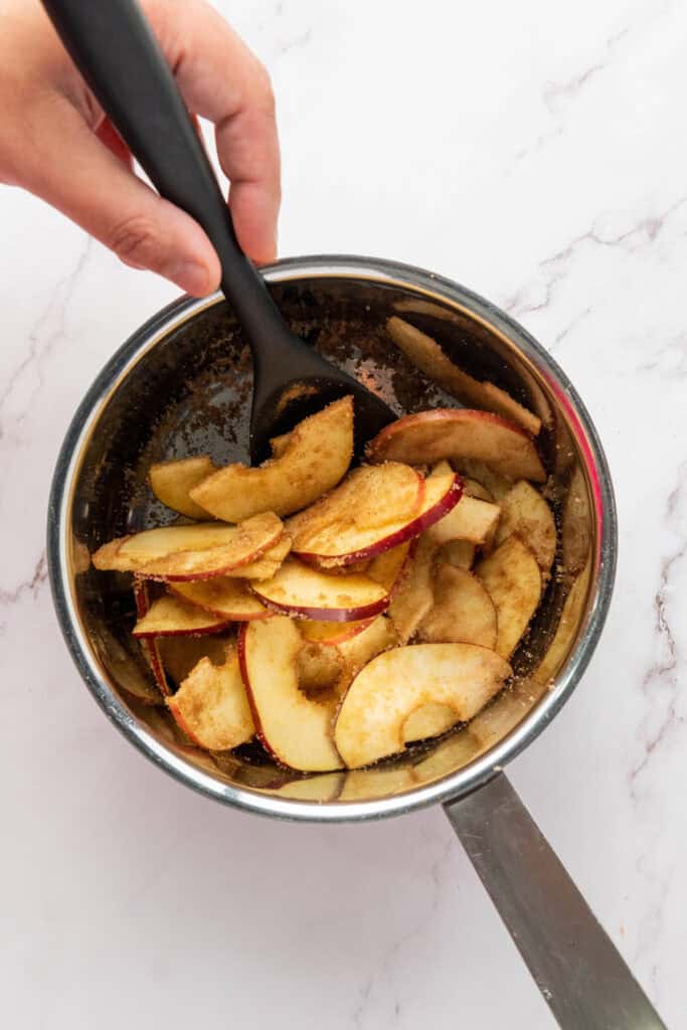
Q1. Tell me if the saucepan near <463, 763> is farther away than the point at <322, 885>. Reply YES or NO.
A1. NO

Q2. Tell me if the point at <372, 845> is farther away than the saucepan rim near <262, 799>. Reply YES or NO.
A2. YES

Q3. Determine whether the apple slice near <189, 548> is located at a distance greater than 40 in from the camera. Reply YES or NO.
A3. NO

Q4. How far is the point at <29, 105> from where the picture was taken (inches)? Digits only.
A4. 17

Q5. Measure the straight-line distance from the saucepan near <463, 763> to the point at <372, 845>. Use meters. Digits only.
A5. 0.09

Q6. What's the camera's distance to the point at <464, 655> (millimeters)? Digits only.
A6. 465

